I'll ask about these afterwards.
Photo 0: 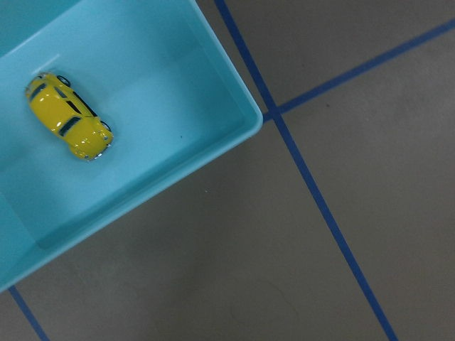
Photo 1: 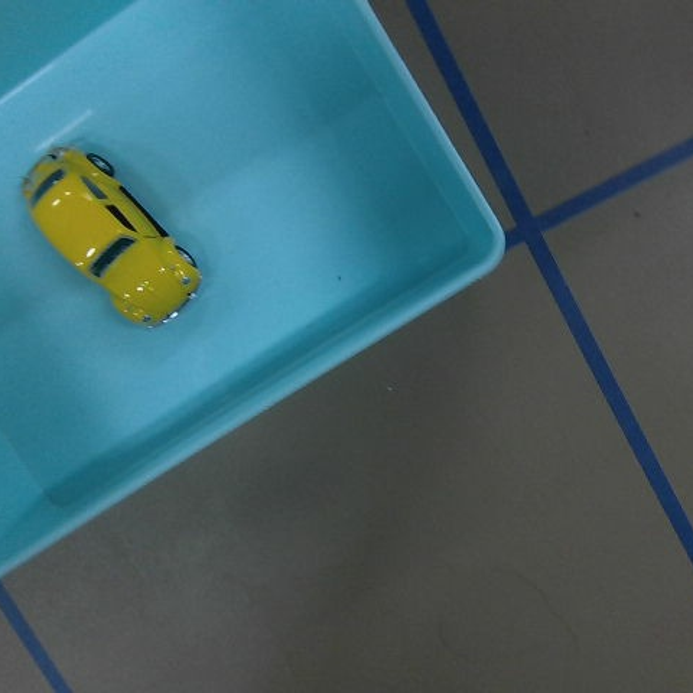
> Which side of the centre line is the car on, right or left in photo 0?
left
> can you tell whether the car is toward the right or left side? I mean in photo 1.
left
